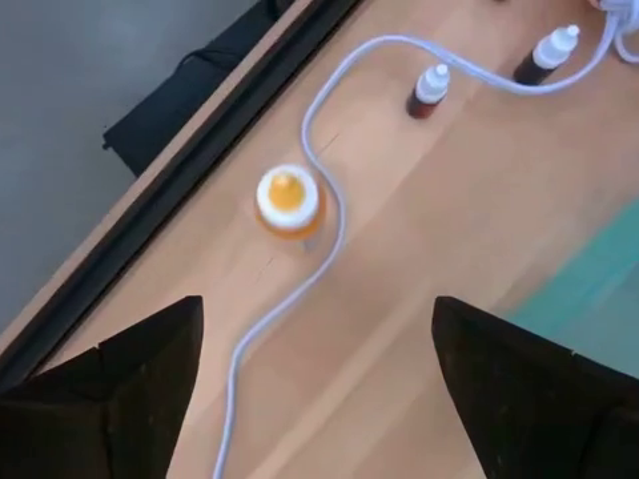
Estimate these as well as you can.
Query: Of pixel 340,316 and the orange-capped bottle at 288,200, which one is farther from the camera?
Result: Pixel 340,316, by depth.
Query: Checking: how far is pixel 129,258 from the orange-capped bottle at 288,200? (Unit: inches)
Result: Close to 5.7 inches.
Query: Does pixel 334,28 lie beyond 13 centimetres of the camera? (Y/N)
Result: Y.
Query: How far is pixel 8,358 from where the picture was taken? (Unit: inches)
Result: Depth: 9.9 inches.
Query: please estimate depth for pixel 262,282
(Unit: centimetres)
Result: Roughly 27.4 centimetres.
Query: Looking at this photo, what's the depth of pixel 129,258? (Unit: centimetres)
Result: Roughly 26.8 centimetres from the viewpoint.
